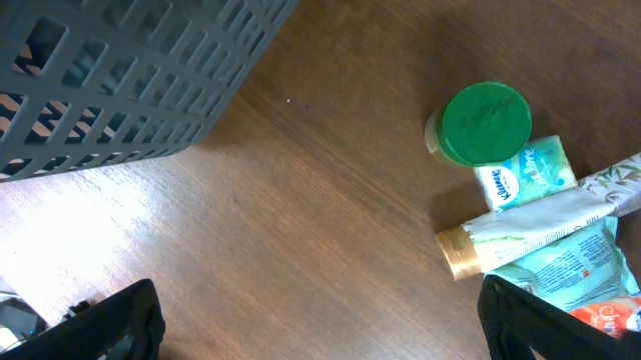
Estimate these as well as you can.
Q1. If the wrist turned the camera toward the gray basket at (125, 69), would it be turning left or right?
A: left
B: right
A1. A

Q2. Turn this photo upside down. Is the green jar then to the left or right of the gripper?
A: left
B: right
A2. A

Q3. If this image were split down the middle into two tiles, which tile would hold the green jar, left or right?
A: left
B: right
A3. B

